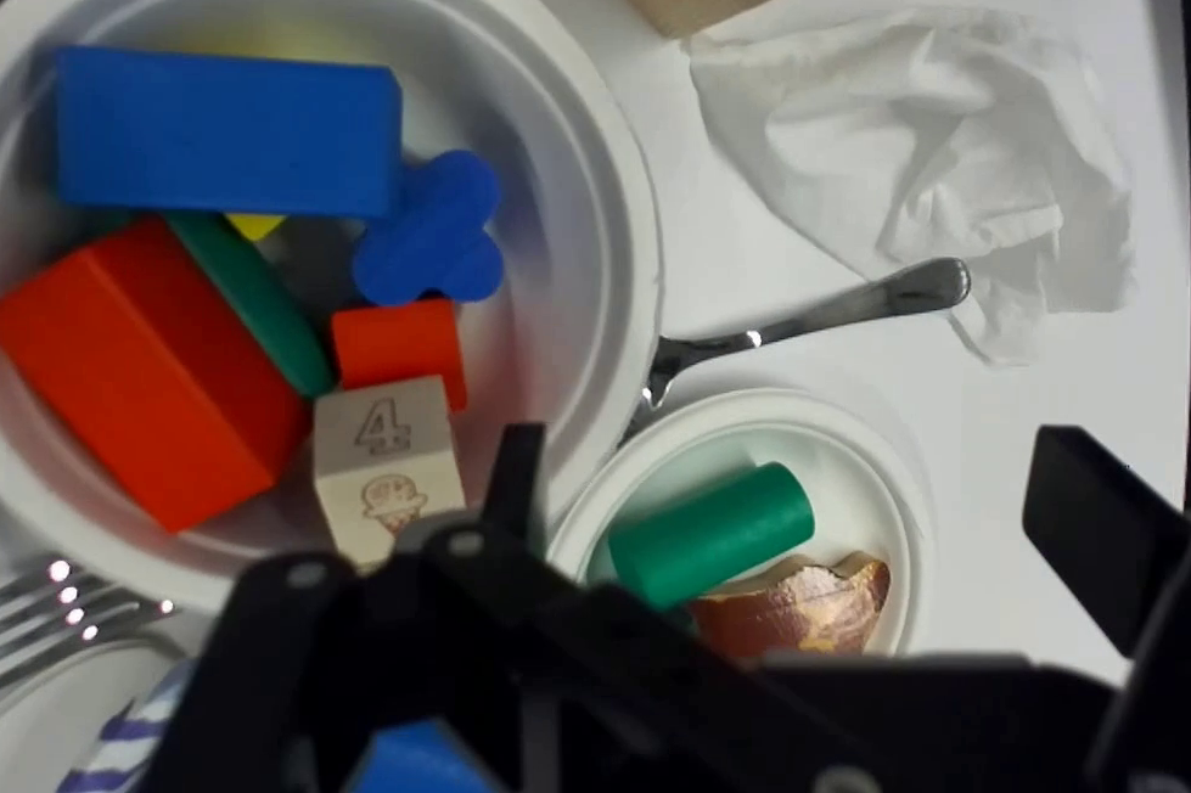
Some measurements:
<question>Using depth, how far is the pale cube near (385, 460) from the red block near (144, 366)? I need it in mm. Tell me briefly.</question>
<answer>Somewhere around 51 mm.</answer>
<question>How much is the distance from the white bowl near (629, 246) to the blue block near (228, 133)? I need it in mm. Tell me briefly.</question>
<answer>Roughly 93 mm in a straight line.</answer>
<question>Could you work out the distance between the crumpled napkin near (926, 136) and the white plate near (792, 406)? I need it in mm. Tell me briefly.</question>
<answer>approx 97 mm</answer>
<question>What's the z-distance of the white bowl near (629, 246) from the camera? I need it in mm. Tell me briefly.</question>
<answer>Depth: 218 mm.</answer>
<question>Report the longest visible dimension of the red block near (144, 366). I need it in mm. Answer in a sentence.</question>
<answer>It measures roughly 59 mm.</answer>
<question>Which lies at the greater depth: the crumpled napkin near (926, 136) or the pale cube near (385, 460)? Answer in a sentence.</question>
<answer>I'd go with the crumpled napkin.</answer>
